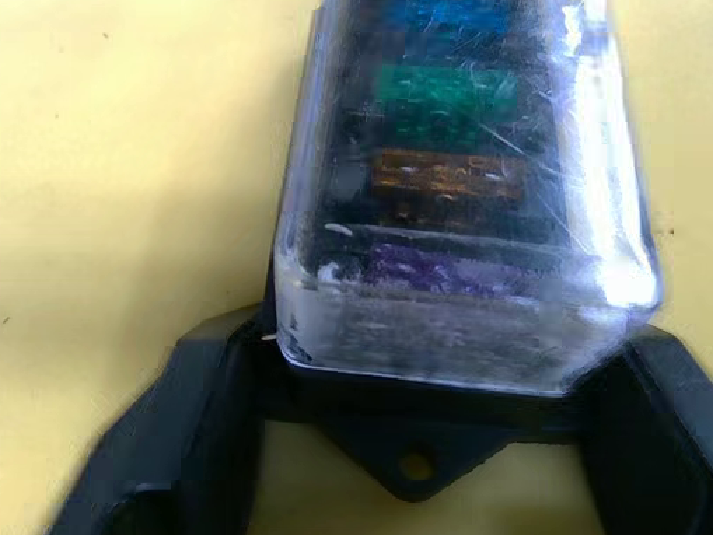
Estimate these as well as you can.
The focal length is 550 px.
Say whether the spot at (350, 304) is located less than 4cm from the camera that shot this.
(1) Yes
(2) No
2
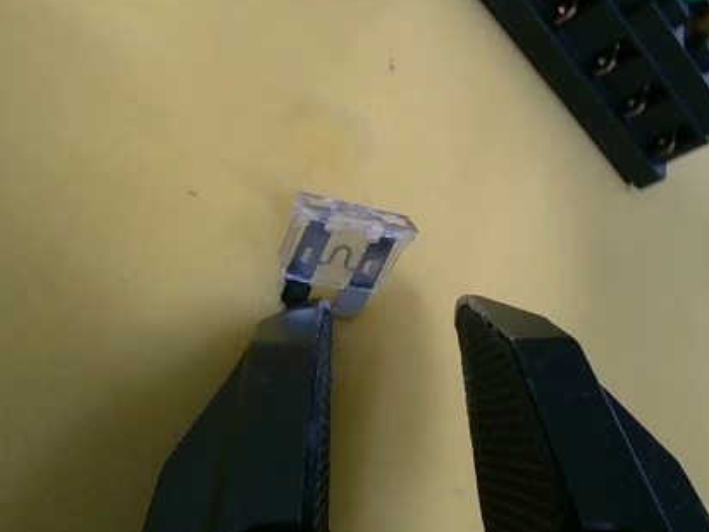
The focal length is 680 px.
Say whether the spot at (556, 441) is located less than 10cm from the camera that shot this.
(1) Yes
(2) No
1
